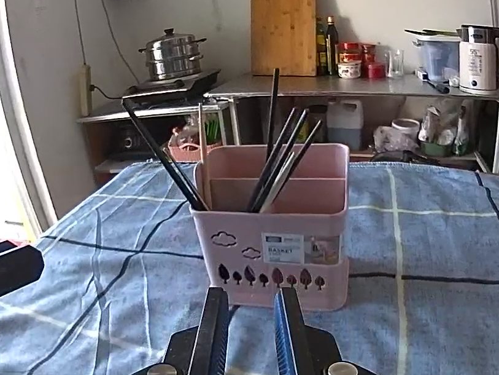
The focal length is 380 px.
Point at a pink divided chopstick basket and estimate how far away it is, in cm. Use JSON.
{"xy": [289, 246], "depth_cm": 34.3}
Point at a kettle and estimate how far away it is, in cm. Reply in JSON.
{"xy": [480, 74], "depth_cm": 103.8}
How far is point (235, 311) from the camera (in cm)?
37.5
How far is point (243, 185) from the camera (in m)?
0.376
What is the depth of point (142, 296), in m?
0.410
